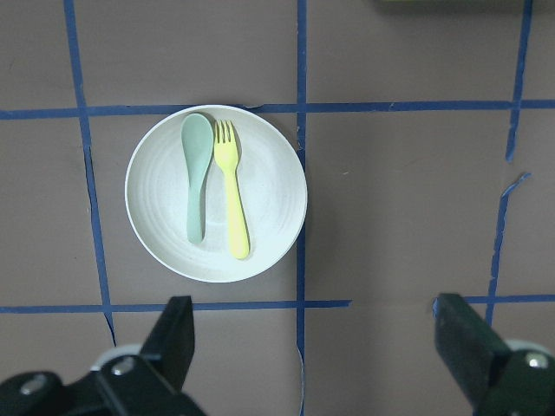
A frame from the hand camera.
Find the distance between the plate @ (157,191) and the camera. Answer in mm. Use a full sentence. The depth of the plate @ (157,191) is 454 millimetres.
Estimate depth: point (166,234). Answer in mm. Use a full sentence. Measured from the camera, point (166,234) is 465 millimetres away.
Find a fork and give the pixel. (231,199)
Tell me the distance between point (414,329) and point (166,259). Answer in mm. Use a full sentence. The actual distance between point (414,329) and point (166,259) is close to 319 millimetres.
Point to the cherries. I can't tell, because I don't see any cherries.
